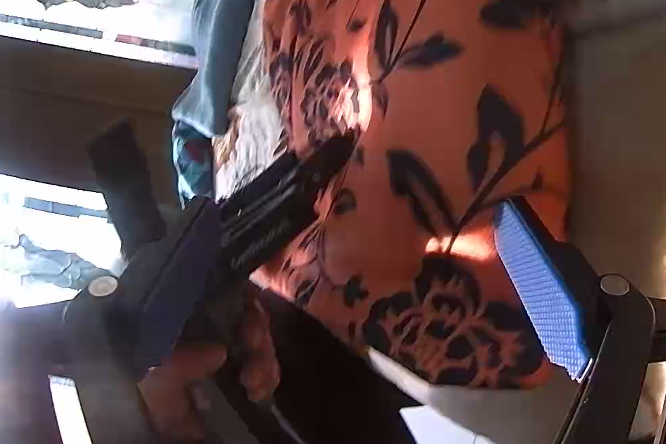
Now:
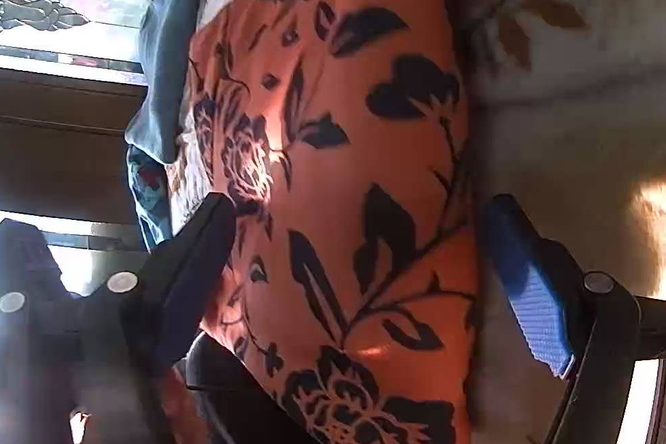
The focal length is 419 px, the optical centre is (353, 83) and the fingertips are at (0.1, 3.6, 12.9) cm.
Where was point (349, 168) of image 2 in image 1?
[461, 76]
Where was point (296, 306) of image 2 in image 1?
[392, 225]
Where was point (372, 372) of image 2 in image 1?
[476, 276]
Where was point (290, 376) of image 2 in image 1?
[376, 303]
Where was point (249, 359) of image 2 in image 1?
[316, 300]
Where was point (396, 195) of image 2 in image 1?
[508, 95]
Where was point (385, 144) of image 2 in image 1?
[497, 52]
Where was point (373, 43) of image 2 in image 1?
out of view
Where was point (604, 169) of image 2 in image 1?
out of view
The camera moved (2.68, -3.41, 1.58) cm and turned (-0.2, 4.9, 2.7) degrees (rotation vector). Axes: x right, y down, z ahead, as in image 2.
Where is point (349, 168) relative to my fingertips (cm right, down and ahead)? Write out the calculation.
In image 1: (461, 76)
Lens distortion: small
Corrected for the turn = (461, 76) rotated by (0.2, -4.9, -2.7) degrees = (423, 71)
Shift in y = 71 − 168 = -97 px
Pixels from centre = 71 − 83 = -12 px
Depth = (focal length × move down − pixels from centre × move ahead) / shift = (419 × (-3.41) − (-12) × 1.58) / (-97) = (-1428.79 − (-18.96)) / (-97) = -1409.83 / (-97) = 14.5 cm
Right of the camera = (x − centre x) × depth / focal length = (349 − 353) × 14.5 / 419 = -0.1 cm
Down from the camera = (y − centre y) × depth / focal length = (168 − 83) × 14.5 / 419 = 2.9 cm
Offset = (right, down, depth) − fingertips = (-0.1, 2.9, 14.5) − (0.1, 3.6, 12.9) = (-0.2, -0.7, 1.6) cm
If I closed now, would that point be between the fingertips? no
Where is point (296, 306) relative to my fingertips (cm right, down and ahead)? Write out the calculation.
In image 1: (392, 225)
Lens distortion: too large to triangulate
Depth by eye ≈ 14.9 cm
Right of the camera ≈ -2.3 cm
Down from the camera ≈ 8.9 cm
Offset = (right, down, depth) − fingertips = (-2.3, 8.9, 14.9) − (0.1, 3.6, 12.9) = (-2.4, 5.3, 2.0) cm
If I closed now, would that point be between the fingertips? no
